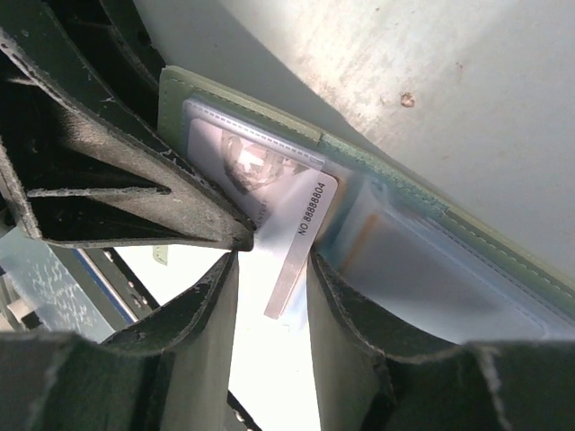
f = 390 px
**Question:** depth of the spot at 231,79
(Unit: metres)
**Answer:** 0.144 m

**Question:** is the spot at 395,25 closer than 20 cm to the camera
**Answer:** yep

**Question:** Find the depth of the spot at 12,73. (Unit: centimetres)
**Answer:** 11.3 cm

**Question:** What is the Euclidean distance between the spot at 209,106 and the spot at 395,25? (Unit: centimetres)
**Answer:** 6.4 cm

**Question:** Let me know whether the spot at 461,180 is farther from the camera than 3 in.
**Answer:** yep

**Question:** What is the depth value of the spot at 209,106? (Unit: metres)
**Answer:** 0.131 m

